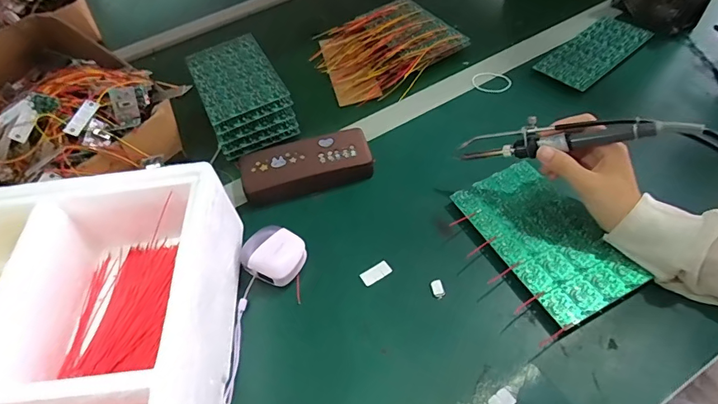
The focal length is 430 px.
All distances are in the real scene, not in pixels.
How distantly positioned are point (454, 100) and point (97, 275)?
18.90 inches

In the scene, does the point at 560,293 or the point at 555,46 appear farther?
the point at 555,46

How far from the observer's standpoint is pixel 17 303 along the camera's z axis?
0.364 m

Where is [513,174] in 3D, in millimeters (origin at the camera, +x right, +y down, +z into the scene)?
(174, -31, 483)

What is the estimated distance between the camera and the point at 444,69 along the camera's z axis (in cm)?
65.4

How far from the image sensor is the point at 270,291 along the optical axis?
1.438ft

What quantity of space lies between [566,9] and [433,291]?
1.831ft

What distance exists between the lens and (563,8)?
2.319ft

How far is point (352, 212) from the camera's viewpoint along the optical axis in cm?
49.2

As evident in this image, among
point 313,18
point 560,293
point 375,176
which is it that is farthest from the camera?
point 313,18

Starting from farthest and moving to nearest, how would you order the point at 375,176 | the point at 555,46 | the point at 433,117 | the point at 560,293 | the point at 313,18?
the point at 313,18, the point at 555,46, the point at 433,117, the point at 375,176, the point at 560,293

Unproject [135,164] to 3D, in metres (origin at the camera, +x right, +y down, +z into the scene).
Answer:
(-0.267, -0.045, 0.509)

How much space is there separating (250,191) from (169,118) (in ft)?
0.492

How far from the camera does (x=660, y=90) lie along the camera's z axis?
21.52 inches

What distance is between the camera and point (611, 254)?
0.410m

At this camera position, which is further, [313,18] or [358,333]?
[313,18]

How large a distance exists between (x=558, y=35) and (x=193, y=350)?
0.661 meters

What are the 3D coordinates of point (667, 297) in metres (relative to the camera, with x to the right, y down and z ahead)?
(0.283, 0.088, 0.394)

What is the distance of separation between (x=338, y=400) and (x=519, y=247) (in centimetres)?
22.5

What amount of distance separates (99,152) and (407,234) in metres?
0.358

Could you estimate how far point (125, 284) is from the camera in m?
0.427

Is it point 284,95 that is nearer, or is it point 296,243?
point 296,243

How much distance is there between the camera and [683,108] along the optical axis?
0.530 meters
